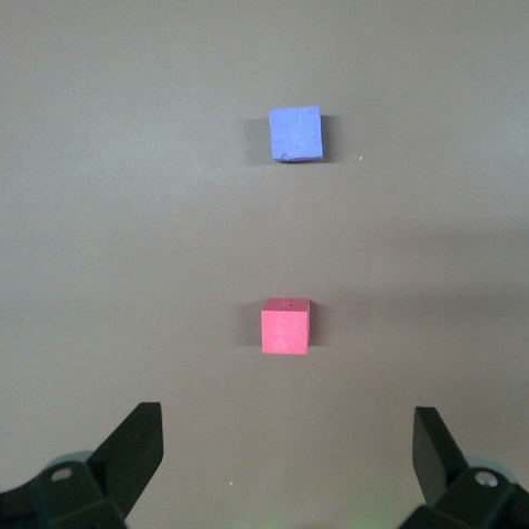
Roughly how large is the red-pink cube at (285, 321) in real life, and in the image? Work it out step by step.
Actual span ≈ 7.4 cm
Edges: (285, 299), (285, 353)
Span in pixels = 353 − 299 = 54 px
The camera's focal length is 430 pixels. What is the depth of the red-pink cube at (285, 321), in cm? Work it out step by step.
Distance from the camera = focal length × actual span ÷ span in pixels = 430 × 7.4 ÷ 54 = 58.9 cm
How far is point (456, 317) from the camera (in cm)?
60.9
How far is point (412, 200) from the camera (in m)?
0.578
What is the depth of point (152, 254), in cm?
60.4
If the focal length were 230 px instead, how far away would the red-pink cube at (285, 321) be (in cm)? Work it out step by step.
Distance from the camera = focal length × actual span ÷ span in pixels = 230 × 7.4 ÷ 54 = 31.5 cm
